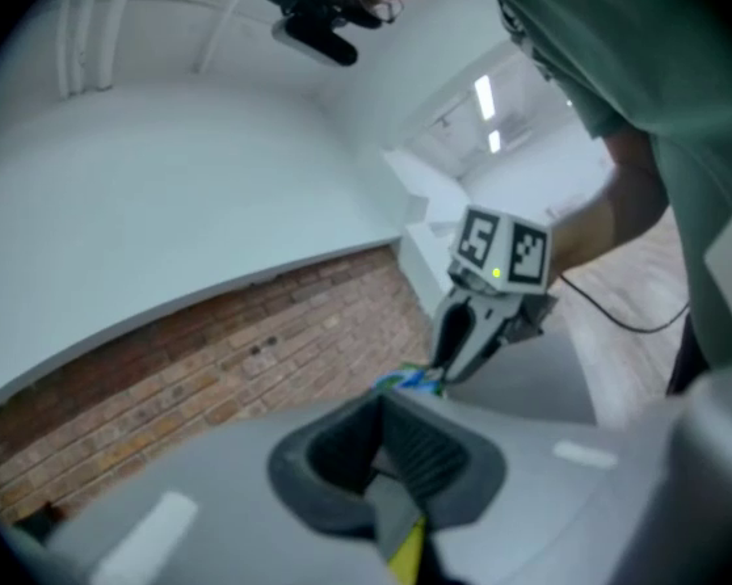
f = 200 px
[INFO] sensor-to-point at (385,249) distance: 1.35m
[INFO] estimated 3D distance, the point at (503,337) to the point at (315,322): 0.73m
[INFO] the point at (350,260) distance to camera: 1.09m
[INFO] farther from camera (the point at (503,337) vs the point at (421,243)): the point at (421,243)
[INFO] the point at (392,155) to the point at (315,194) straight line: 0.83m
